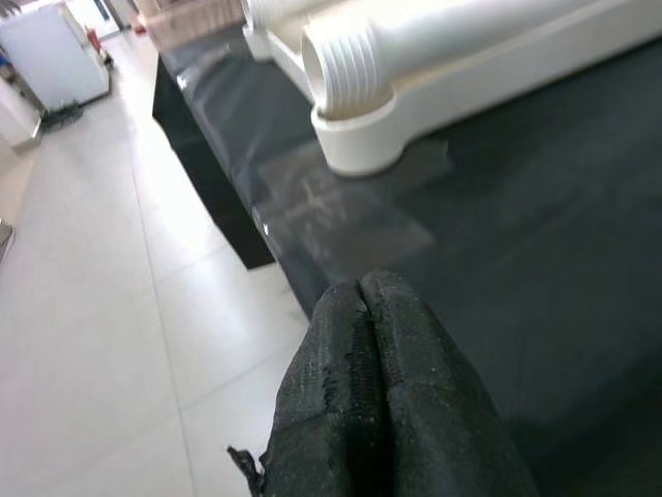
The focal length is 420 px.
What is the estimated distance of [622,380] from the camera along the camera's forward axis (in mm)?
141

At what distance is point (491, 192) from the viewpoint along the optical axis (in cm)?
22.4

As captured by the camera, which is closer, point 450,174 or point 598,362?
point 598,362

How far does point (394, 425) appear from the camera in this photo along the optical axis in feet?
0.196

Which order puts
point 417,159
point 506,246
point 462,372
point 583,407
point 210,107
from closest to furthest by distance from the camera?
1. point 462,372
2. point 583,407
3. point 506,246
4. point 417,159
5. point 210,107

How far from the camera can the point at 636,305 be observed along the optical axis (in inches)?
6.23

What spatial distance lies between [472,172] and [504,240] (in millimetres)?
59

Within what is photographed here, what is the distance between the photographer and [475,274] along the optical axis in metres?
0.187

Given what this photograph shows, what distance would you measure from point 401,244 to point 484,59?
4.59 inches

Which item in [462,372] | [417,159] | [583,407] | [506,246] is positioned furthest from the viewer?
[417,159]

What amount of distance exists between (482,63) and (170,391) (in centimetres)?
102.2

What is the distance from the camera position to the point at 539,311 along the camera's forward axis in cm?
16.6

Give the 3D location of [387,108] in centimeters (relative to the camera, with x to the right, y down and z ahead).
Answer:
(2.8, -7.8, 23.3)

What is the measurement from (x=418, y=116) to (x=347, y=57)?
0.058 m

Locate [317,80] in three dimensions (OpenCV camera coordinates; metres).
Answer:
(-0.012, -0.098, 0.245)

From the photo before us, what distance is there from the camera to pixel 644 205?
7.54 inches

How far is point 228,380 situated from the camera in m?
1.001

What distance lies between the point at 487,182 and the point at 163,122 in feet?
2.116

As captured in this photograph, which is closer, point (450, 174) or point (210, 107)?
point (450, 174)

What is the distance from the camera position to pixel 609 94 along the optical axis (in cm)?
26.2

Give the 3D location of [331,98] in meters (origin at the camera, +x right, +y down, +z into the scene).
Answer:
(-0.003, -0.081, 0.228)

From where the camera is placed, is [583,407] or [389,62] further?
[389,62]

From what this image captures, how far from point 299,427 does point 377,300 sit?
0.096 feet
